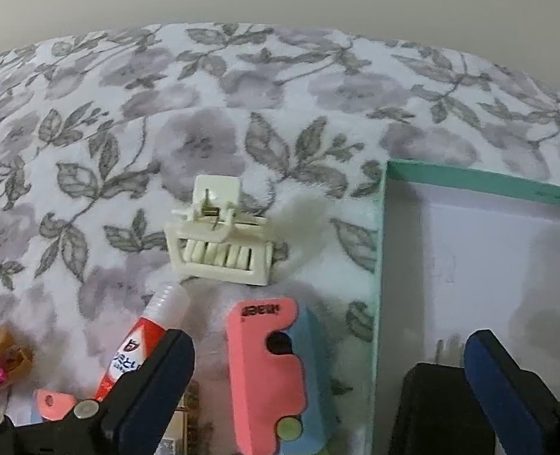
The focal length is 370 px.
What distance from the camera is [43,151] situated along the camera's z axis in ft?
0.847

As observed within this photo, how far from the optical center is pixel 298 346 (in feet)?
0.495

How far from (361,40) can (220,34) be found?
0.142m

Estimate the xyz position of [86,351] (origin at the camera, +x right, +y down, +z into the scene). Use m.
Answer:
(-0.107, 0.065, 0.169)

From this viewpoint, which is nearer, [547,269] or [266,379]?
[266,379]

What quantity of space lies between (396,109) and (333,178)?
0.087m

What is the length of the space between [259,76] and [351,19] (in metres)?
0.133

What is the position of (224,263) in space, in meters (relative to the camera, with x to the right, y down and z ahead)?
(-0.029, 0.019, 0.190)

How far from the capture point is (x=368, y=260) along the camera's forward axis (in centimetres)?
19.1

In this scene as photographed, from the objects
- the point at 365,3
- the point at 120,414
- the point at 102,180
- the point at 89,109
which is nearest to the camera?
the point at 120,414

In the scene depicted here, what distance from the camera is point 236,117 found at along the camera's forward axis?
0.808 feet

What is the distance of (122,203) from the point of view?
221 mm

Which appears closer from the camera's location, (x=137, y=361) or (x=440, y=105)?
(x=137, y=361)

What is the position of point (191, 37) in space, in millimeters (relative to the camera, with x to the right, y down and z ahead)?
(-97, -195, 334)

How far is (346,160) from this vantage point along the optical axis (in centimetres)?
22.9

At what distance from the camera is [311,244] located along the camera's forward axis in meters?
0.198

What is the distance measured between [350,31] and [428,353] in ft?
1.057

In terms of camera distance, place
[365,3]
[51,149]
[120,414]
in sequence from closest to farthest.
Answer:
[120,414], [51,149], [365,3]

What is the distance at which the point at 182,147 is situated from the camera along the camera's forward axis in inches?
9.54

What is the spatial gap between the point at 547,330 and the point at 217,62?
0.326 m

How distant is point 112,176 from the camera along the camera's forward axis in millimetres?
235

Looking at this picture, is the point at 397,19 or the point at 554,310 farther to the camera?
the point at 397,19

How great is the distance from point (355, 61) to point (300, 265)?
20.2 cm
